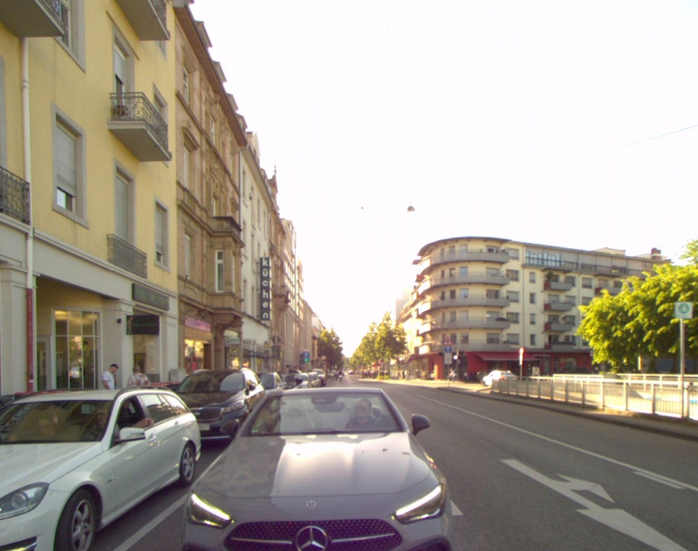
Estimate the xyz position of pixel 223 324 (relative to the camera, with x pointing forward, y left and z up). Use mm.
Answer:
(24051, 6292, -2521)

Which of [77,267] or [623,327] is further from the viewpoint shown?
[623,327]

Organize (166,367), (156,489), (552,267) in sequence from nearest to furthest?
1. (156,489)
2. (166,367)
3. (552,267)

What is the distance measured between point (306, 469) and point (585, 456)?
7.30m

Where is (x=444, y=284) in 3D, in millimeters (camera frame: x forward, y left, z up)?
(62206, -12120, -1346)

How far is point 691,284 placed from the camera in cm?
2783

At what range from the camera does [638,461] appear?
26.5 ft

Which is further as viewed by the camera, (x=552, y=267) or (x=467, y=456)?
(x=552, y=267)

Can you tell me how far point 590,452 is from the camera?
354 inches

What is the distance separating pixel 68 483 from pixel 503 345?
201 ft

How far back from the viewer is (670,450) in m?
9.41

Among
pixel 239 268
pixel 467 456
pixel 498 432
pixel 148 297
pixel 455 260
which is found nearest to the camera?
pixel 467 456

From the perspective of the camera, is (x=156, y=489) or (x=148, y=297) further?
(x=148, y=297)

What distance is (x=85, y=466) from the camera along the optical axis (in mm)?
4114

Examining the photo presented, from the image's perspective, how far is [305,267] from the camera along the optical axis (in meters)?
81.3

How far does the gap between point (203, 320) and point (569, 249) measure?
198ft

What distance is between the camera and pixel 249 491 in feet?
10.0

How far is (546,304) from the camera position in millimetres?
65966

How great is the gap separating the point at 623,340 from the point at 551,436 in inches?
938

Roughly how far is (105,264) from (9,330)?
14.4 ft

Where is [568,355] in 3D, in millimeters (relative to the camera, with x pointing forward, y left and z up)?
(66696, -30742, -11201)

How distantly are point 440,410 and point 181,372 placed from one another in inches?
399

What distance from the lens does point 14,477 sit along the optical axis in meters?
3.72
